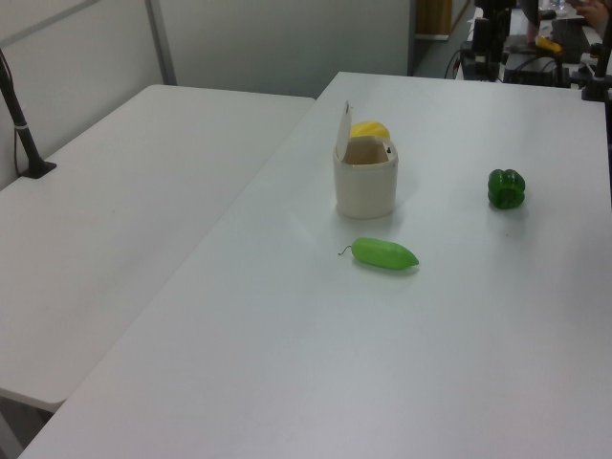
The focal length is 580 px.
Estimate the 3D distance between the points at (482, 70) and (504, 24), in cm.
9.7
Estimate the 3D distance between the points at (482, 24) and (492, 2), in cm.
4.5
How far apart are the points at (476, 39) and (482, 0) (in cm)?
7.0
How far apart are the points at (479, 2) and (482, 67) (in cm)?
11.3
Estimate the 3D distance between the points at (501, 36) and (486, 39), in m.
0.109
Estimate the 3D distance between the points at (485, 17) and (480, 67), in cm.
8.6
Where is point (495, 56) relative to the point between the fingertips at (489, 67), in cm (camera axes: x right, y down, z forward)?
2.1, -2.8, 2.6
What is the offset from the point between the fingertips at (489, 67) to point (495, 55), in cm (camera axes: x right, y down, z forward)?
2.1, -3.0, 2.5
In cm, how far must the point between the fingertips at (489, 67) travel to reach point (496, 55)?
4.4
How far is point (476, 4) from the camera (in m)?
1.056
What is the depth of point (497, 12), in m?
1.054
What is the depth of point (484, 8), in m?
1.044
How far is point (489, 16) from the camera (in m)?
1.045
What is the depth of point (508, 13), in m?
1.115
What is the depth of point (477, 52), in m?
1.049
